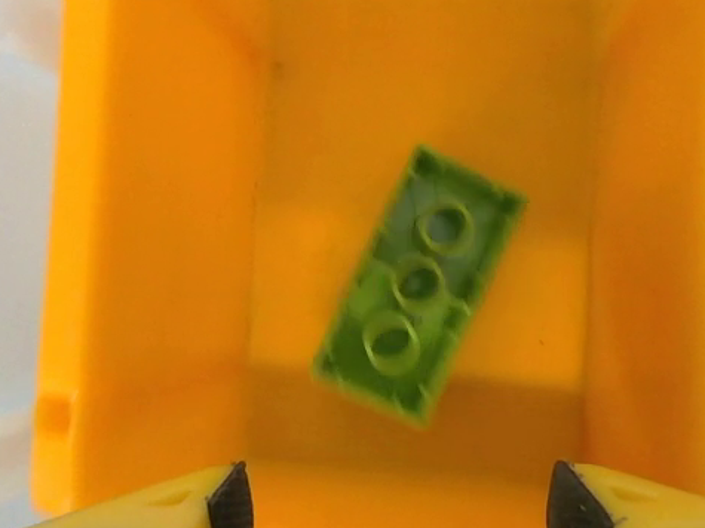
[request] Estimate the distance from the camera to the green studded brick near (419,282). Measure in inches. Return JSON.
[reply] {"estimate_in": 5.8}
[request] Checking: how far is the open orange plastic bin near (146,215) from my camera right now? Measure in inches. Return JSON.
[reply] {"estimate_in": 4.8}
[request] How far do you reckon the open orange plastic bin near (146,215) is from the green studded brick near (419,282)? Measure in inches. Return JSON.
[reply] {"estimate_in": 2.6}
[request] Give me the depth of the spot at (563,251). Measure in inches. Return JSON.
[reply] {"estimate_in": 6.4}
